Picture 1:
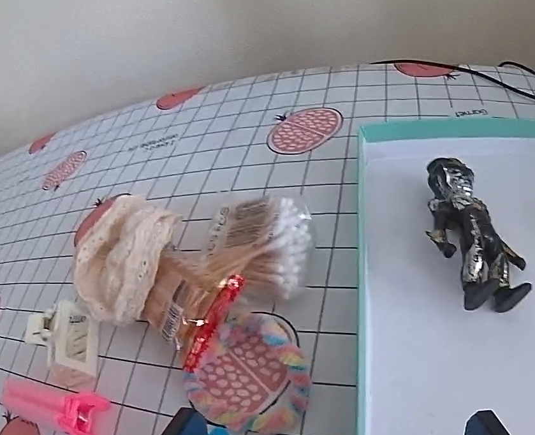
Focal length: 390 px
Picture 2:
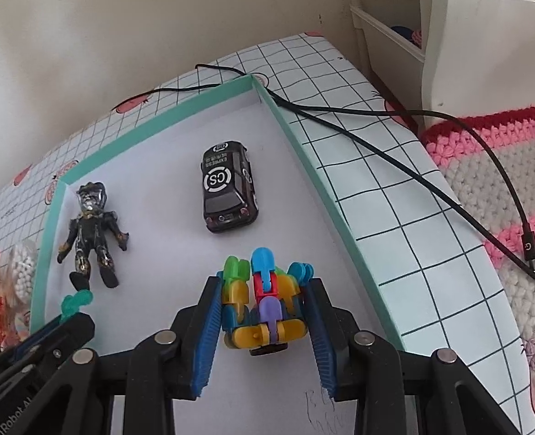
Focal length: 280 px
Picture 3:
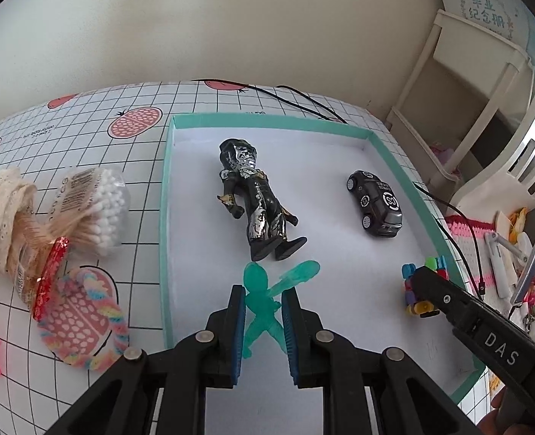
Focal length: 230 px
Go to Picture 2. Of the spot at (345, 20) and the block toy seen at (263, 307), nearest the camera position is the block toy seen at (263, 307).
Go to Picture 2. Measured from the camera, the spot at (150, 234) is 20 centimetres away.
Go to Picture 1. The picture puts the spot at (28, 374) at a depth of 26 centimetres.
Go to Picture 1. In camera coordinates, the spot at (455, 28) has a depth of 40 centimetres.
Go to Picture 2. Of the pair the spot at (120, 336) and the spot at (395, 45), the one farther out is the spot at (395, 45).
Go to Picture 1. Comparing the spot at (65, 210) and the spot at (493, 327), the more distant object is the spot at (65, 210).
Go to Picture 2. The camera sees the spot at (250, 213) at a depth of 17 centimetres.
